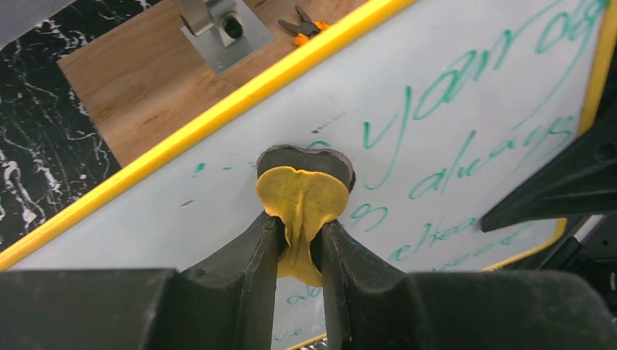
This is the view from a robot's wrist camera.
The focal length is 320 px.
Seen from the camera, the surface at (411, 173) lies at a depth of 15cm.
The distance between the camera and the surface at (306, 52) comes out to 10cm.
Subtracting the depth of the surface at (289, 216) from that of the surface at (108, 149) gives 30cm.
The camera sees the surface at (115, 53) at a depth of 45cm.
The camera is separated from the surface at (100, 25) by 47cm.
The z-distance from the camera to the surface at (452, 49) is 11cm.
